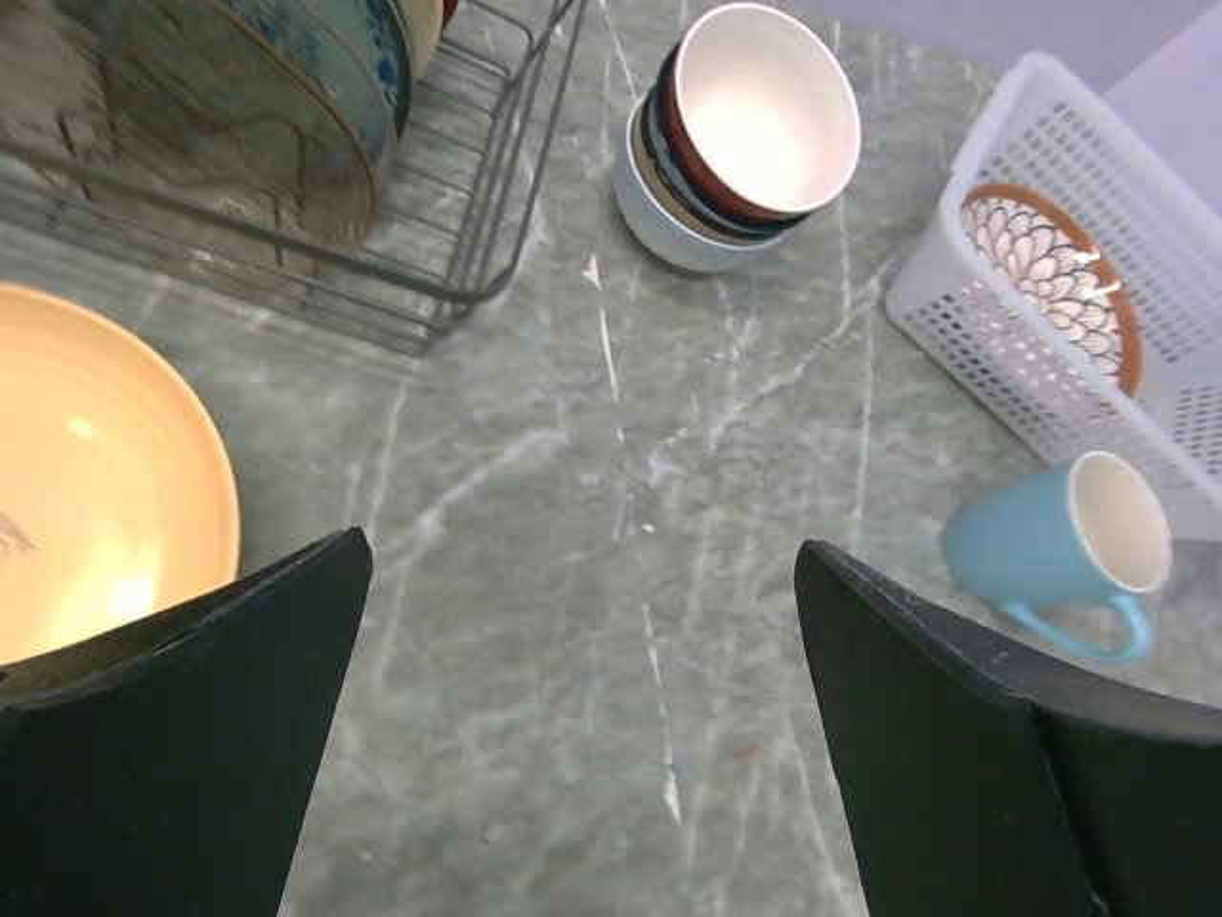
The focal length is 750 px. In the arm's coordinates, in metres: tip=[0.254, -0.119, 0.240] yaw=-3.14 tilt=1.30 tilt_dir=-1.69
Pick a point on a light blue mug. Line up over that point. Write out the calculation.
Light blue mug: pixel (1072, 533)
Going straight down, the gripper lands at: (388, 672)
Offset right in the image ≈ 0.338 m
Offset up in the image ≈ 0.082 m
Image right, in the arm's axes = (cos(yaw), sin(yaw)) = (cos(-3.14), sin(-3.14)) = (-1.000, -0.002)
Image up, in the arm's axes = (-sin(yaw), cos(yaw)) = (0.002, -1.000)
Move = offset right × image right + offset up × image up = 0.338 × (-1.000, -0.002) + 0.082 × (0.002, -1.000) = (-0.338, -0.083) m
New position = tip + move = (0.254, -0.119) + (-0.338, -0.083) = (-0.084, -0.202) m
Length of the move = √((-0.338)² + (-0.083)²) = 0.348 m
Already lined up (within 0.02 m)? 0.348 ≥ 0.02, so no
